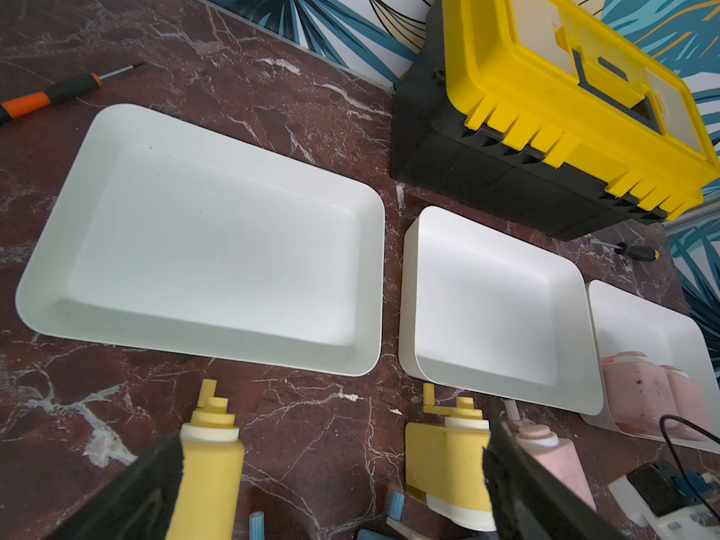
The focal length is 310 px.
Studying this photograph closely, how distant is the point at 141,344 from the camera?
0.210m

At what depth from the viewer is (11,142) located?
0.769 ft

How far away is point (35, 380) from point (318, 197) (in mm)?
279

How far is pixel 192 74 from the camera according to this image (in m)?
0.330

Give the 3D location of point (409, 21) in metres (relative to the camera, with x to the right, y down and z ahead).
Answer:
(0.064, -0.306, 0.416)

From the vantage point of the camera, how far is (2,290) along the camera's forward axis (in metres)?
0.206

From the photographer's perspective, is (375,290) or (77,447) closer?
(77,447)

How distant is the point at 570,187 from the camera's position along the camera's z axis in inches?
15.05

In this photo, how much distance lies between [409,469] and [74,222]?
0.354 m

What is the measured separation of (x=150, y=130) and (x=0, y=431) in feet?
0.794

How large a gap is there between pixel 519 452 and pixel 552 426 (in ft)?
1.319

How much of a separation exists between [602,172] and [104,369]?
0.505 metres

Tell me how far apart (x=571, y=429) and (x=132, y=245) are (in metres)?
0.537

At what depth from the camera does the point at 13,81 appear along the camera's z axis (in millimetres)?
248

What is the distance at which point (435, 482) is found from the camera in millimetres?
265

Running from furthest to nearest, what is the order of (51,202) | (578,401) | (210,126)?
1. (578,401)
2. (210,126)
3. (51,202)

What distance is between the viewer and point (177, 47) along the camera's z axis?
1.087 feet

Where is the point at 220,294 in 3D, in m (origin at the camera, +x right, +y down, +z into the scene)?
(-0.129, 0.021, 0.274)

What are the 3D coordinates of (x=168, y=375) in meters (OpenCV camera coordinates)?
(-0.156, 0.080, 0.240)

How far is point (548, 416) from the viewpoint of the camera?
0.411 meters

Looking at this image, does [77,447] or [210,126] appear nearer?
[77,447]

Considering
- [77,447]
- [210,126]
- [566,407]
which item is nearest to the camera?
[77,447]
